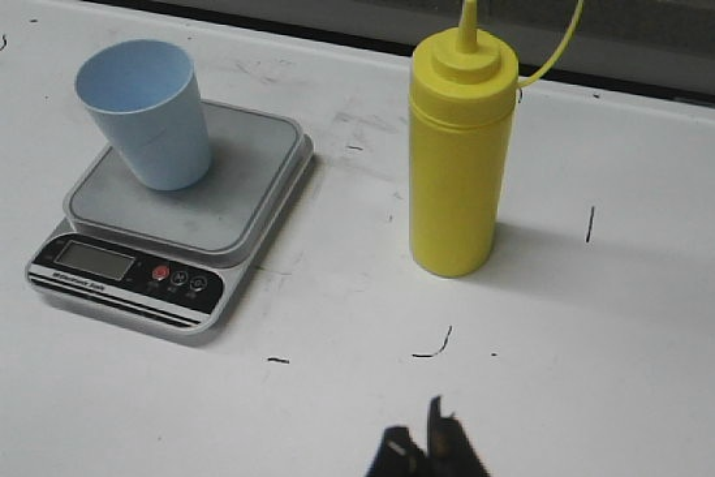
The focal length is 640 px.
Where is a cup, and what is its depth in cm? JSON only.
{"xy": [137, 87], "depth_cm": 45.2}
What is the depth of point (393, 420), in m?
0.415
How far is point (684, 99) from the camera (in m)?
0.590
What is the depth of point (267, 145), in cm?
50.2
